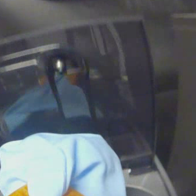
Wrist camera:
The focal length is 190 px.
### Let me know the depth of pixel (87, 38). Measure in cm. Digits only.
17.8

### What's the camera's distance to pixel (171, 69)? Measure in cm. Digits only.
48.6

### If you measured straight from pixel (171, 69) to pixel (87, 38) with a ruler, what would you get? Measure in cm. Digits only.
37.5

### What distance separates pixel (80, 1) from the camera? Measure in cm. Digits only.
38.1

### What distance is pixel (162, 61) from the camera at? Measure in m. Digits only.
0.472

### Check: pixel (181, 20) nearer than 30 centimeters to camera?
Yep

